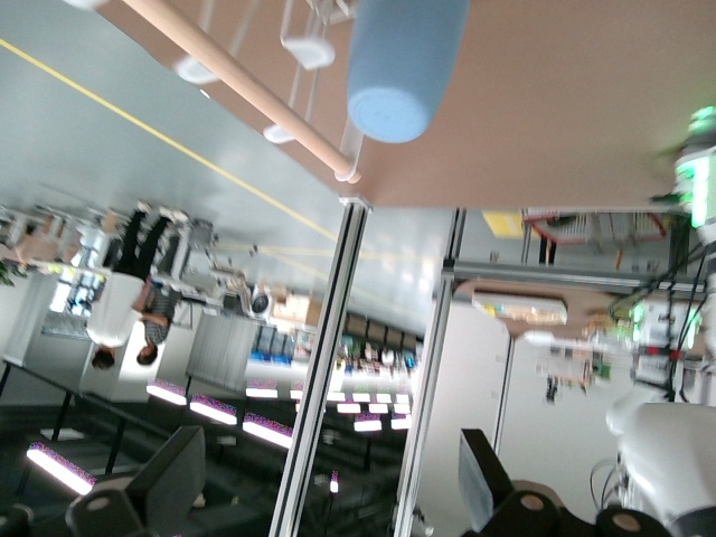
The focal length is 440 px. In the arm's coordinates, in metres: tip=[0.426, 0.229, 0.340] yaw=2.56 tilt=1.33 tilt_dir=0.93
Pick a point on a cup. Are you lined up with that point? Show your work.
Cup: pixel (403, 57)
Going straight down, the gripper lands: above the picture
Offset right in the picture ≈ -0.008 m
Offset up in the picture ≈ -0.058 m
Picture right, in the arm's axes = (cos(yaw), sin(yaw)) = (cos(2.56), sin(2.56)) = (-0.836, 0.549)
Picture up, in the arm's axes = (-sin(yaw), cos(yaw)) = (-0.549, -0.836)
Move = offset right · picture right + offset up · picture up = -0.008 · (-0.836, 0.549) + (-0.058) · (-0.549, -0.836) = (0.039, 0.044) m
Target = tip + move = (0.426, 0.229) + (0.039, 0.044) = (0.465, 0.273) m
Length of the move = √(0.039² + 0.044²) = 0.059 m
Lined up (within 0.02 m)? 0.059 ≥ 0.02, so no
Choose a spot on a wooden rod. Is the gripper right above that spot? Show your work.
Wooden rod: pixel (241, 91)
Going straight down, the gripper lands: above the picture
Offset right in the picture ≈ -0.092 m
Offset up in the picture ≈ -0.051 m
Picture right, in the arm's axes = (cos(yaw), sin(yaw)) = (cos(2.56), sin(2.56)) = (-0.836, 0.549)
Picture up, in the arm's axes = (-sin(yaw), cos(yaw)) = (-0.549, -0.836)
Move = offset right · picture right + offset up · picture up = -0.092 · (-0.836, 0.549) + (-0.051) · (-0.549, -0.836) = (0.105, -0.008) m
Target = tip + move = (0.426, 0.229) + (0.105, -0.008) = (0.531, 0.221) m
Length of the move = √(0.105² + (-0.008)²) = 0.105 m
Lined up (within 0.02 m)? 0.105 ≥ 0.02, so no
